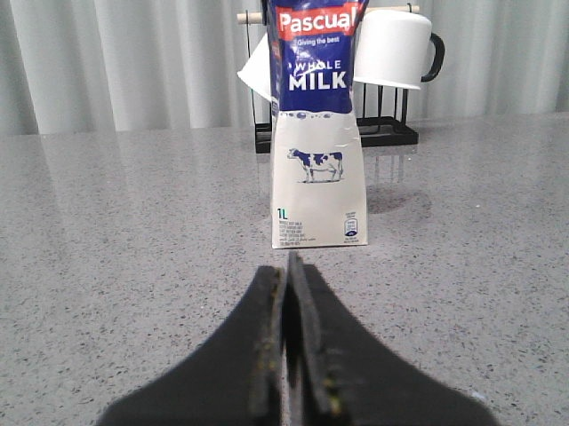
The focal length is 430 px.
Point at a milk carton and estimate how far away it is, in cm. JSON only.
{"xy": [318, 208], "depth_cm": 32.2}
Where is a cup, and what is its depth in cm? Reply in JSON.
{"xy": [394, 37], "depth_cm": 53.4}
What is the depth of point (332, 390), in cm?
6.4
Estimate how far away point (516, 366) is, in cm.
21.8
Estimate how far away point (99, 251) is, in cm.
35.3
